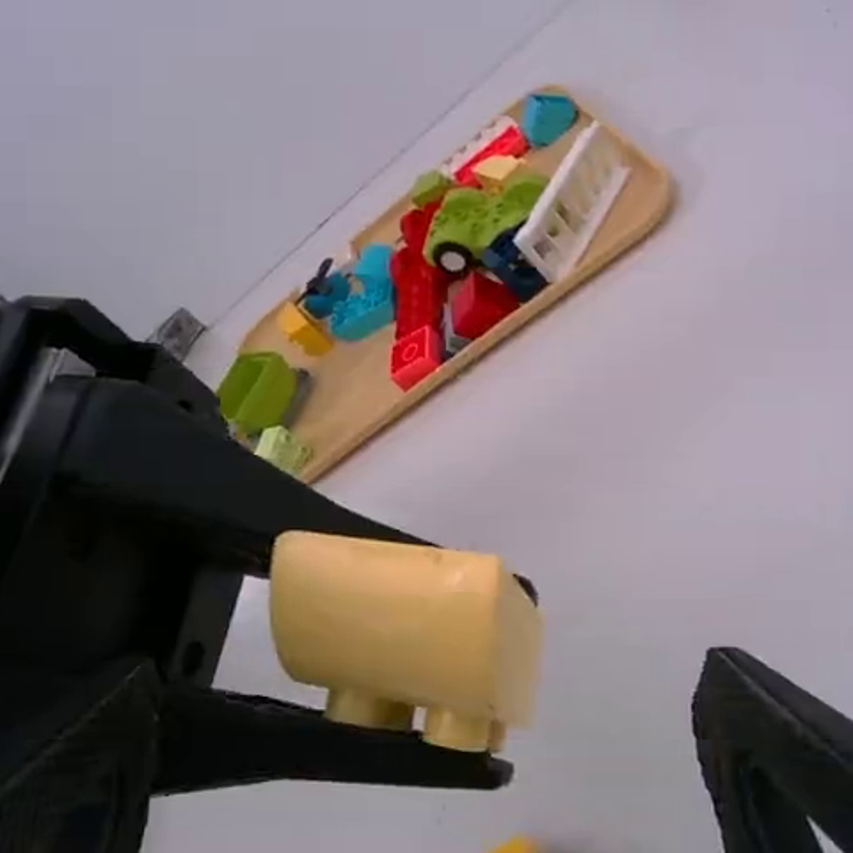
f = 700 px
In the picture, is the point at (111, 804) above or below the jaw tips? below
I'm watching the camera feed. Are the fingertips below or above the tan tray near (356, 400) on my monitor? below
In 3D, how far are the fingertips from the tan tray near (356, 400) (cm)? 42.5
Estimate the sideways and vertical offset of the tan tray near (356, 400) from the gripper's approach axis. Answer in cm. 5.4 left and 12.8 down
